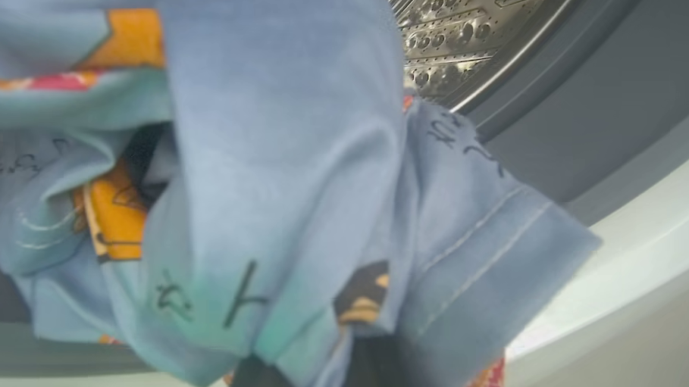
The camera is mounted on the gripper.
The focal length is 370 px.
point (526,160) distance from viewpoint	15 centimeters.
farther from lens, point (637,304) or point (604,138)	Point (637,304).
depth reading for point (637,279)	18 centimeters.
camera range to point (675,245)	17 centimeters.
